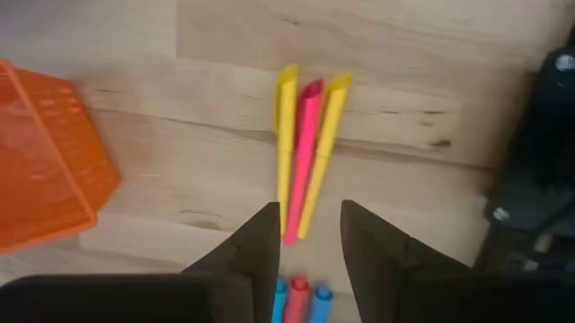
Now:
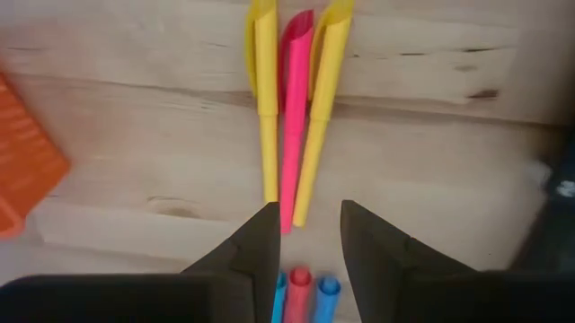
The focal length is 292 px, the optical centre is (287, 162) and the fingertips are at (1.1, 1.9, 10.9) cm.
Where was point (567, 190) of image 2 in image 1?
[500, 215]
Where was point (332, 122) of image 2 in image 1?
[332, 157]
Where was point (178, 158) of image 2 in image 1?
[210, 179]
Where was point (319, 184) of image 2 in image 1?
[320, 205]
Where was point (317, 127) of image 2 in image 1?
[321, 161]
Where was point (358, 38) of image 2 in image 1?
[353, 99]
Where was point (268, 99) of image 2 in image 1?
[286, 138]
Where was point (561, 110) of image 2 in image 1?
[494, 158]
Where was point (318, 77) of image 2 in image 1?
[324, 125]
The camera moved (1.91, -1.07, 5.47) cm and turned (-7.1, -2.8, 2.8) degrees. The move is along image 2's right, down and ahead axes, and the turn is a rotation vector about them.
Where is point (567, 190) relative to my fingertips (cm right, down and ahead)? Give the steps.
Match in image 1: (500, 215)
Lens distortion: small
Corrected for the turn = (500, 215) rotated by (7.1, 2.8, -2.8) degrees = (521, 169)
Disparity in x = 521 - 567 = -46 px
Pixels from centre = 521 - 287 = 234 px
Depth = (focal length * move right - pixels from centre * move ahead) / disparity = (292 * 1.91 - 234 * 5.47) / (-46) = (557.72 - 1279.98) / (-46) = -722.26 / (-46) = 15.7 cm
Right of the camera = (x - centre x) * depth / focal length = (567 - 287) * 15.7 / 292 = 15.1 cm
Down from the camera = (y - centre y) * depth / focal length = (190 - 162) * 15.7 / 292 = 1.5 cm
Offset = (right, down, depth) - fingertips = (15.1, 1.5, 15.7) - (1.1, 1.9, 10.9) = (14.0, -0.4, 4.8) cm
Is that point where the fingertips would close? no
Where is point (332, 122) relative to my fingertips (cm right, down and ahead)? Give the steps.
Match in image 1: (332, 157)
Lens distortion: small
Corrected for the turn = (332, 157) rotated by (7.1, 2.8, -2.8) degrees = (346, 118)
Disparity in x = 346 - 332 = 14 px
Pixels from centre = 346 - 287 = 59 px
Depth = (focal length * move right - pixels from centre * move ahead) / disparity = (292 * 1.91 - 59 * 5.47) / 14 = (557.72 - 322.73) / 14 = 234.99 / 14 = 16.8 cm
Right of the camera = (x - centre x) * depth / focal length = (332 - 287) * 16.8 / 292 = 2.6 cm
Down from the camera = (y - centre y) * depth / focal length = (122 - 162) * 16.8 / 292 = -2.3 cm
Offset = (right, down, depth) - fingertips = (2.6, -2.3, 16.8) - (1.1, 1.9, 10.9) = (1.5, -4.2, 5.9) cm
Is that point where the fingertips would close? no
